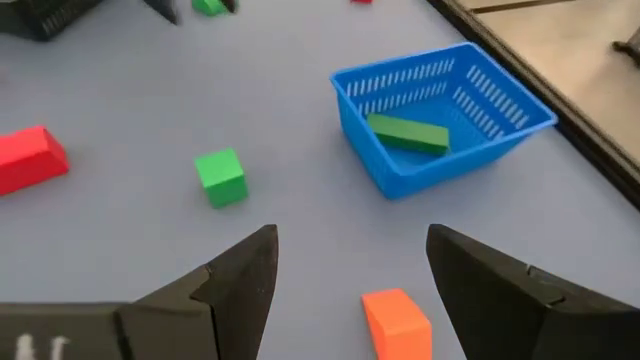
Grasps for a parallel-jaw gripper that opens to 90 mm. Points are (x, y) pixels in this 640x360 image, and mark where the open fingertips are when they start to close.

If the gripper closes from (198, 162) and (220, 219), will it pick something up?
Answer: Yes

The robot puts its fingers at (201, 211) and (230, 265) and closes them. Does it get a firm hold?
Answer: No

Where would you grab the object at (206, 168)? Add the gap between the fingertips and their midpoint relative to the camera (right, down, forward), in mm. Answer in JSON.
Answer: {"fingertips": [[191, 195], [255, 173]], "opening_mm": 51, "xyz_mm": [-76, 2, 252]}

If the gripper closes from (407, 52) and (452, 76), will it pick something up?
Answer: No

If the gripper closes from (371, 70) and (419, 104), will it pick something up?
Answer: Yes

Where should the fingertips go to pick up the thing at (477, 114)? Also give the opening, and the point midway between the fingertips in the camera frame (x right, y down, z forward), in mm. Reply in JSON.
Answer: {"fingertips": [[471, 140], [515, 178]], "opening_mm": 45, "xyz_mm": [138, -18, 260]}

